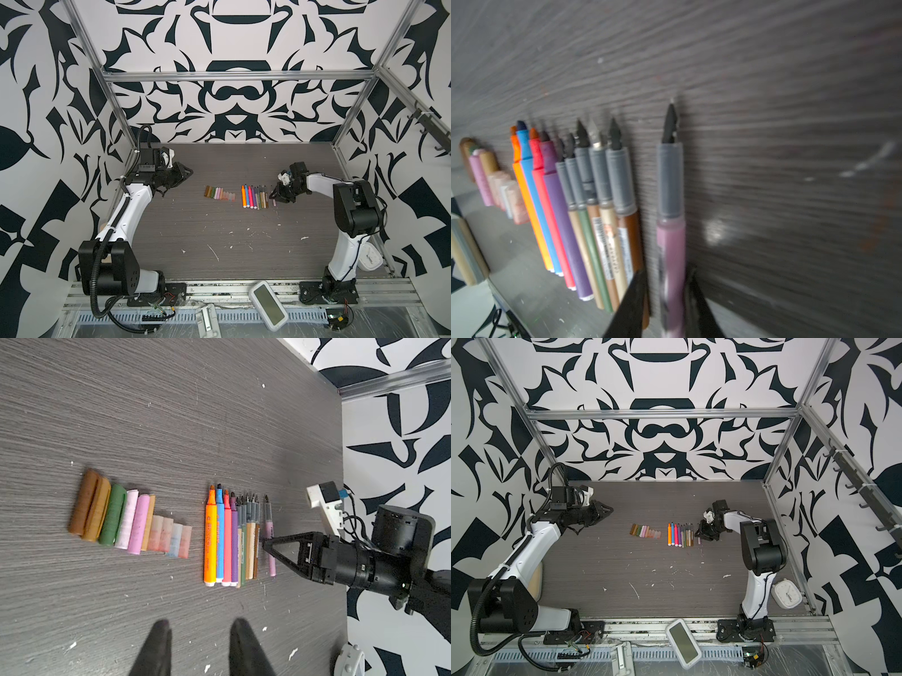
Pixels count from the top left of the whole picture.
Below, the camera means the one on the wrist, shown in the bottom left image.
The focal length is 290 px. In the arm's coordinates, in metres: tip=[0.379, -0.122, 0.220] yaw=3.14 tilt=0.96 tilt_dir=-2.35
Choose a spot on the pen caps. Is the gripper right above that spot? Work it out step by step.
Pen caps: at (135, 529)
Going straight down, the gripper lands at: (16, 569)
Gap right in the image ≈ 0.103 m
Gap up in the image ≈ 0.028 m
Image right, in the arm's axes = (cos(yaw), sin(yaw)) = (cos(3.14), sin(3.14)) = (-1.000, 0.002)
Image up, in the arm's axes = (-sin(yaw), cos(yaw)) = (-0.002, -1.000)
Move = gap right * image right + gap up * image up = 0.103 * (-1.000, 0.002) + 0.028 * (-0.002, -1.000) = (-0.103, -0.028) m
Target = tip + move = (0.379, -0.122) + (-0.103, -0.028) = (0.276, -0.150) m
Distance to move = sqrt((-0.103)^2 + (-0.028)^2) = 0.107 m
Lined up (within 0.02 m)? 0.107 >= 0.02, so no
